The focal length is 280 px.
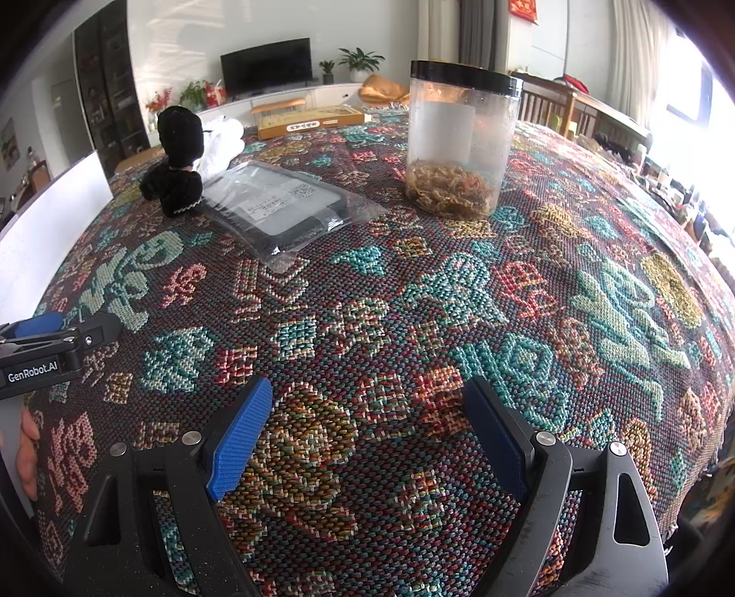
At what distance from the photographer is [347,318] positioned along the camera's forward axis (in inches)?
5.61

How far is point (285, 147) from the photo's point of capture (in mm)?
333

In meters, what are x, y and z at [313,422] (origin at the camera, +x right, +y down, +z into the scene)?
(-0.020, 0.048, 0.107)

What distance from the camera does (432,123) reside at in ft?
0.523

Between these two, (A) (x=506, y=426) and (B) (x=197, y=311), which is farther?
(B) (x=197, y=311)

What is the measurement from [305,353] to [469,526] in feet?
0.341

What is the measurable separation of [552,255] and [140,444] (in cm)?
27.9

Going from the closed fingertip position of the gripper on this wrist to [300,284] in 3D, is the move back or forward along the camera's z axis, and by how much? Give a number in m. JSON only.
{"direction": "forward", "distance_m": 0.030}

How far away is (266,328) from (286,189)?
0.130 metres

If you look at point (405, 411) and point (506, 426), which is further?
point (405, 411)

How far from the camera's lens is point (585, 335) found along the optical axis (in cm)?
12.6

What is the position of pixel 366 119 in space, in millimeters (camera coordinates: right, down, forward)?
(6, -312, 406)

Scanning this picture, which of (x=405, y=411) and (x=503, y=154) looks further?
(x=503, y=154)

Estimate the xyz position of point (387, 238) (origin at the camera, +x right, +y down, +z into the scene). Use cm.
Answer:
(1.6, -4.4, 18.7)

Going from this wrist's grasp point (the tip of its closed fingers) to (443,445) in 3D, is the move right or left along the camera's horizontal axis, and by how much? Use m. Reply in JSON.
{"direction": "right", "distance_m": 0.031}

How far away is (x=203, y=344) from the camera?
13.3cm

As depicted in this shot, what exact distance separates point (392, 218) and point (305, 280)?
8.5cm

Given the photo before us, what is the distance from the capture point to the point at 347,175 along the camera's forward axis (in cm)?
25.7

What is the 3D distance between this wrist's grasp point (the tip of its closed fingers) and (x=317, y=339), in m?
0.031

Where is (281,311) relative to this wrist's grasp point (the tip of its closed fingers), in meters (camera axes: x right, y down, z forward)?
(-0.045, -0.032, 0.018)

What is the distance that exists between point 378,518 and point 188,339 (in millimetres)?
130

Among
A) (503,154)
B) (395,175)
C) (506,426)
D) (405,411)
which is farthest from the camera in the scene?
(395,175)

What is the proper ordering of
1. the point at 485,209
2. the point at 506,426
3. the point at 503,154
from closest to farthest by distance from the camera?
the point at 506,426 → the point at 503,154 → the point at 485,209

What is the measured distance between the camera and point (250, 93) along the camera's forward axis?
2.048m

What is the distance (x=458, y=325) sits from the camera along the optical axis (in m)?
0.138

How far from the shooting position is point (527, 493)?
5.1 cm
